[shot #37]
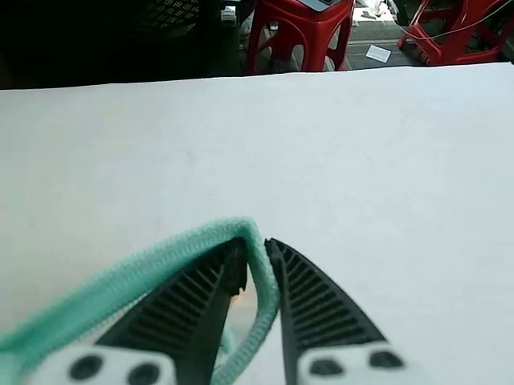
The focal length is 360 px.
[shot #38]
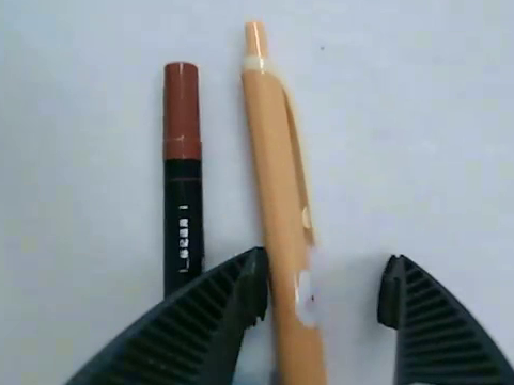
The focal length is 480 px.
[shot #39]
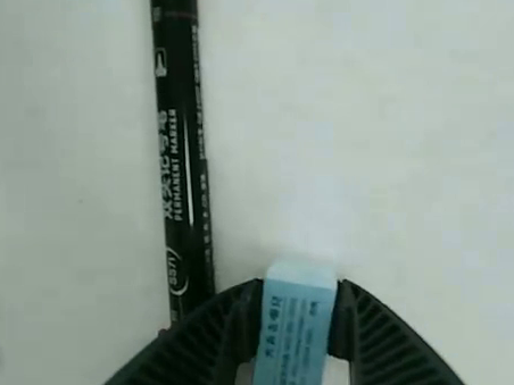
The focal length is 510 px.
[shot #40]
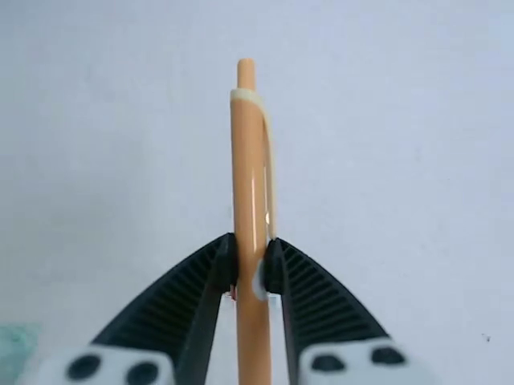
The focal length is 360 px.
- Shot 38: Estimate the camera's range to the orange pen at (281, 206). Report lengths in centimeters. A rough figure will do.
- 14 cm
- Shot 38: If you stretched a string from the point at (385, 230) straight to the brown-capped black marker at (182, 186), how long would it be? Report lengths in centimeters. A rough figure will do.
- 6 cm
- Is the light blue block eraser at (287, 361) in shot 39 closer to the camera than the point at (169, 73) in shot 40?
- Yes
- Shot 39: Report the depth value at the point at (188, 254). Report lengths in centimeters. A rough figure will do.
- 13 cm
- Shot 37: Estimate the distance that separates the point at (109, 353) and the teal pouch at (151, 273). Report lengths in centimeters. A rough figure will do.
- 4 cm
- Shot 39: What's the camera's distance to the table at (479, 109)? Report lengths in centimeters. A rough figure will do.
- 12 cm
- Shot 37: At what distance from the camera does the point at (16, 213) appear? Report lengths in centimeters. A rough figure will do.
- 29 cm
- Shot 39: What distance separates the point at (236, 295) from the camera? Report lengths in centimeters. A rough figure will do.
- 12 cm
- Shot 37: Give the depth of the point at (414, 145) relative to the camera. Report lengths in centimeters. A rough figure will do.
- 34 cm
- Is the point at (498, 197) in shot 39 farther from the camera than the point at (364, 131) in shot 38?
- No
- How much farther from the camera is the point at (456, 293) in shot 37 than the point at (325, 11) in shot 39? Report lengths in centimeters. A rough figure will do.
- 17 cm
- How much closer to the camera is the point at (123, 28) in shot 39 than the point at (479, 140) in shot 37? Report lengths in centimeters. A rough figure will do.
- 22 cm
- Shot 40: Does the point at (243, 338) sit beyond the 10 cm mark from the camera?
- Yes
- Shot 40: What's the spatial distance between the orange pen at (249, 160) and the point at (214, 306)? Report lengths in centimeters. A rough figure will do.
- 6 cm
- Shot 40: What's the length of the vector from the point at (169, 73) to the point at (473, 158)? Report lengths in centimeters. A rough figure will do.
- 26 cm
